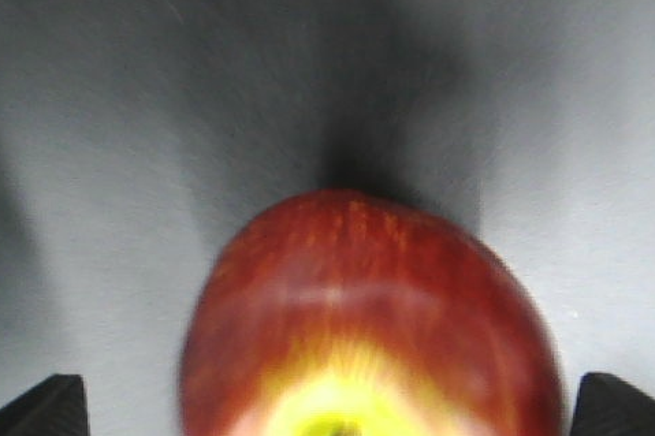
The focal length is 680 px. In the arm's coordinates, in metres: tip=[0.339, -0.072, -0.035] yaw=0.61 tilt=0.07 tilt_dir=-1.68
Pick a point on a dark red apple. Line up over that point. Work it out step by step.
Dark red apple: pixel (367, 357)
Spot straight below the gripper: (331, 429)
Gap right in the picture ≈ 0.005 m
Gap up in the picture ≈ 0.021 m
Picture right, in the arm's axes = (cos(yaw), sin(yaw)) = (cos(0.61), sin(0.61)) = (0.820, 0.573)
Picture up, in the arm's axes = (-sin(yaw), cos(yaw)) = (-0.573, 0.820)
Move = gap right · picture right + gap up · picture up = 0.005 · (0.820, 0.573) + 0.021 · (-0.573, 0.820) = (-0.008, 0.020) m
Target = tip + move = (0.339, -0.072) + (-0.008, 0.020) = (0.331, -0.052) m
Distance to move = √((-0.008)² + 0.020²) = 0.022 m
Lined up to begin with (within 0.02 m)? 0.022 ≥ 0.02, so no
